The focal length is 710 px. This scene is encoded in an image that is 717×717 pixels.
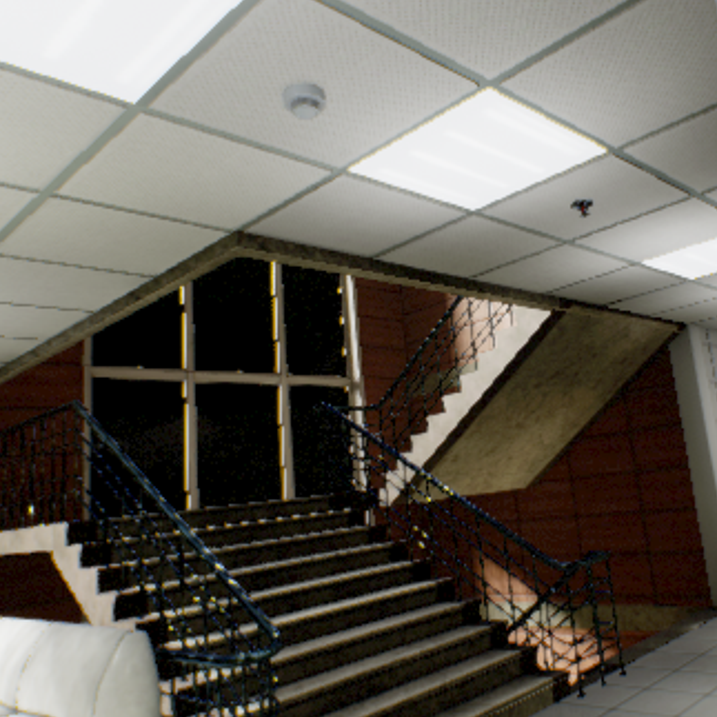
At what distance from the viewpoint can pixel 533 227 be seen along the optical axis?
179 inches

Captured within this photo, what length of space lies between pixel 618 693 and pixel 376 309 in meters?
7.56

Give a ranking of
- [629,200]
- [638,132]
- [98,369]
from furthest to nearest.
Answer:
1. [98,369]
2. [629,200]
3. [638,132]

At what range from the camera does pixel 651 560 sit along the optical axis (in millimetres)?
8342

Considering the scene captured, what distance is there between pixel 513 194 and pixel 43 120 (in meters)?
2.34

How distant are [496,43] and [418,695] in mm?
4151

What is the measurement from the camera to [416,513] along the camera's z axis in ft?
37.7

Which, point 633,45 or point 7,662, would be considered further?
point 7,662

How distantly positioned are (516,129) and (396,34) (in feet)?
3.02

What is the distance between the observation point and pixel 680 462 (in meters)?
8.10

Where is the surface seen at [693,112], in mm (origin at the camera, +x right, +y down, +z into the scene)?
(1602, -1181, 3106)

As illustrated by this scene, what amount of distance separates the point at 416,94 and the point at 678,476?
268 inches

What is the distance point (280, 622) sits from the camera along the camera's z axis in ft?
17.6

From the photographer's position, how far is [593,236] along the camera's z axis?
4774 mm

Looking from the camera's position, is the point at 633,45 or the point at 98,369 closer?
the point at 633,45

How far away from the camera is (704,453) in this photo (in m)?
7.82

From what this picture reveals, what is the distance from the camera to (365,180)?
3772 millimetres

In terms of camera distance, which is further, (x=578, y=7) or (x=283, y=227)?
(x=283, y=227)

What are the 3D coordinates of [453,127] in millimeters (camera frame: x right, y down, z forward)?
(458, -1073, 3216)

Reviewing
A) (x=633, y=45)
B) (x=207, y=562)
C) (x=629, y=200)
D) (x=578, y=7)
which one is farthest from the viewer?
(x=207, y=562)

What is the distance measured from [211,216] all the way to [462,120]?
1625 mm

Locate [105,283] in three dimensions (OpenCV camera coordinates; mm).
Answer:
(-1644, -530, 5221)

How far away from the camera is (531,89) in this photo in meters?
2.91
